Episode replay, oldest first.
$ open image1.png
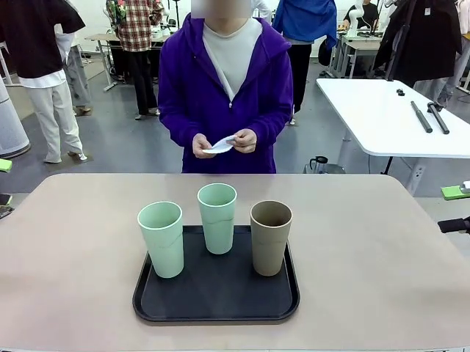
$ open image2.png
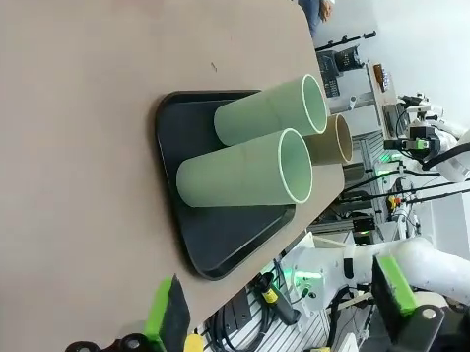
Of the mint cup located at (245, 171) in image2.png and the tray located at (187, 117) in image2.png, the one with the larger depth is the tray.
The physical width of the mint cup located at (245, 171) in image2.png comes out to 7.4 cm.
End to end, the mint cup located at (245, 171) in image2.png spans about 16.8 cm.
